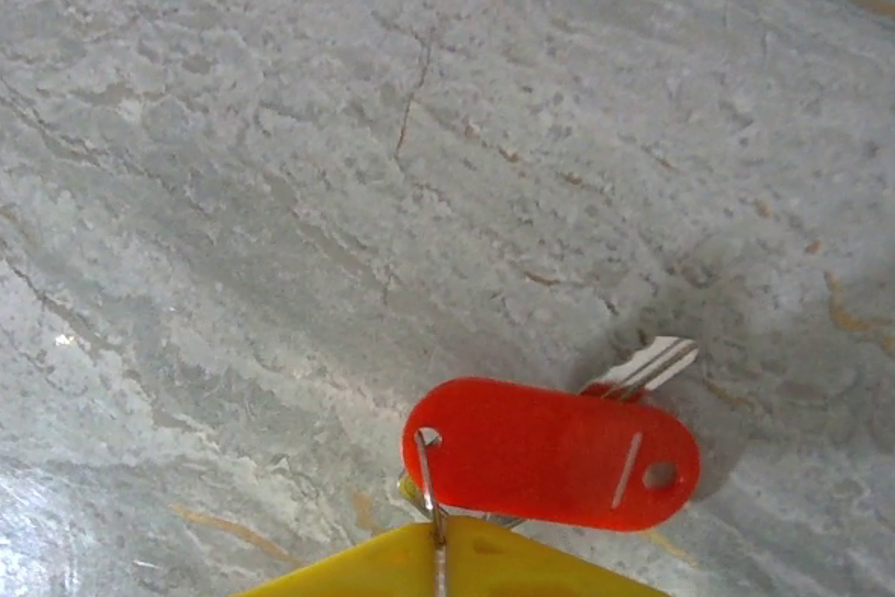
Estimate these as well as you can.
Give the two-axis move, ignoring depth, that centers the gripper on the red tag near 555,453. (in inches) Number only. Use signs: + is right and up.
(0.7, 0.6)
Along the line the hand is pointing, how far ahead of the fingertips does the silvery key near 654,362 lie? (in inches) Number only.
0.6
For the fingers to point straight at the silvery key near 654,362, how much horizontal and vertical travel is needed? (in inches) Number only. Positive means right and up.
(1.4, 1.0)
How far ahead of the fingertips is the red tag near 555,453, measured along the gripper's pointing direction? (in inches) Number only.
0.2
